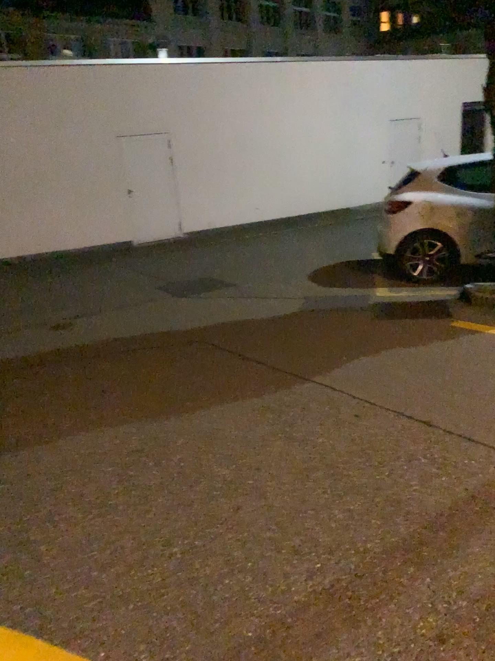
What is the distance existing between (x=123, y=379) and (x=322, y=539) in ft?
7.59

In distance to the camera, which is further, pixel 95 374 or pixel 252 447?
pixel 95 374

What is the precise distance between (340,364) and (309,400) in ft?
2.05

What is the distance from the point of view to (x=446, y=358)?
3.93m

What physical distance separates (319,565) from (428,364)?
2.13m

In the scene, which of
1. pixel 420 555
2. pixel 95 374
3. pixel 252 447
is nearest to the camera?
pixel 420 555

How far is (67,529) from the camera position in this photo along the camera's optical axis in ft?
8.13

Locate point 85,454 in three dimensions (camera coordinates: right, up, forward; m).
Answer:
(-0.92, -0.75, 3.11)

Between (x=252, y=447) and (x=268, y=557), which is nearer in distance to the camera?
(x=268, y=557)

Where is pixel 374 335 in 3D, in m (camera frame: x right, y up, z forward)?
(1.06, -0.10, 4.53)

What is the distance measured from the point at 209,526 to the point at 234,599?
0.43 m

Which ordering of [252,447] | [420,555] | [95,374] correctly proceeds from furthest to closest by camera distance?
[95,374] > [252,447] > [420,555]

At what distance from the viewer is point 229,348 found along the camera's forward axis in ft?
15.0

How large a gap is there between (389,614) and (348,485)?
752 mm

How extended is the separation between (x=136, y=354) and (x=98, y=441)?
150 cm

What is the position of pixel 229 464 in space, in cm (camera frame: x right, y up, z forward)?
(-9, -74, 287)

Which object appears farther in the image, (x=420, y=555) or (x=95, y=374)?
(x=95, y=374)

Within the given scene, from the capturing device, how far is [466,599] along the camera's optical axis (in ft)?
6.19

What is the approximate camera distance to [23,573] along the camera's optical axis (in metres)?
2.25

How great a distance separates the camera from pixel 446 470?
8.59ft

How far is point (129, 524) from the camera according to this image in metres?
2.46

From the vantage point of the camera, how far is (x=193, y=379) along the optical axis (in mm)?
4027

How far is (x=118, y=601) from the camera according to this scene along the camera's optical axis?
2.05 meters
